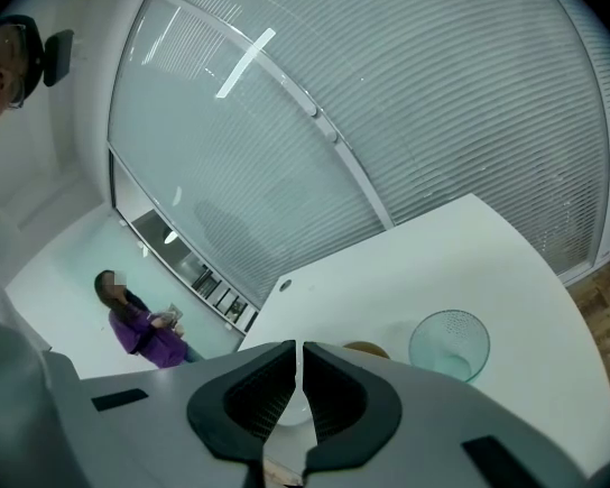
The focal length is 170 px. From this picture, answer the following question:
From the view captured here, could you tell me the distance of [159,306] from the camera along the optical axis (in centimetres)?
141.8

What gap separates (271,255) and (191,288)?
153.8cm

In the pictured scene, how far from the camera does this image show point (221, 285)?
2.330m

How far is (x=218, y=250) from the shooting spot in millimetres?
1050

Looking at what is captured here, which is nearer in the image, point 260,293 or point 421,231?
point 421,231

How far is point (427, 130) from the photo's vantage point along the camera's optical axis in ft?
1.290

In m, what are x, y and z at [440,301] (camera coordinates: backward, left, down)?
(-0.241, -0.236, 0.095)

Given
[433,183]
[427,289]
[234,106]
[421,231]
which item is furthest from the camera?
[234,106]

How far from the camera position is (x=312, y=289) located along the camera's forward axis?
0.547 meters

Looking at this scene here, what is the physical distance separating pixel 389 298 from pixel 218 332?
212.7cm

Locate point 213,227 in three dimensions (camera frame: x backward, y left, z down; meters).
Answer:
(-0.934, 0.542, -0.106)

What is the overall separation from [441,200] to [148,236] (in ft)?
9.244

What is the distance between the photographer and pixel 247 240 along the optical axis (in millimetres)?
901

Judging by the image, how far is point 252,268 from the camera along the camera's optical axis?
1.032 m

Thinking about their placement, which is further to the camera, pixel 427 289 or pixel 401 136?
pixel 401 136

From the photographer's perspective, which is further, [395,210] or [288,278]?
[288,278]

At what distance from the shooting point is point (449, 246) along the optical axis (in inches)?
12.23

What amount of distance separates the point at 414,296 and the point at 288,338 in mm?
332

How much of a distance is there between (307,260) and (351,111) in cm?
64.2

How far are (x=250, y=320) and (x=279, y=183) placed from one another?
88.57 inches

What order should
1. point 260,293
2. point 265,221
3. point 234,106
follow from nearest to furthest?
point 234,106 < point 265,221 < point 260,293

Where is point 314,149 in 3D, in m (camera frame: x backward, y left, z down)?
(-0.546, -0.034, -0.323)

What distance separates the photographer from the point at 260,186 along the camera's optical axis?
0.690 m
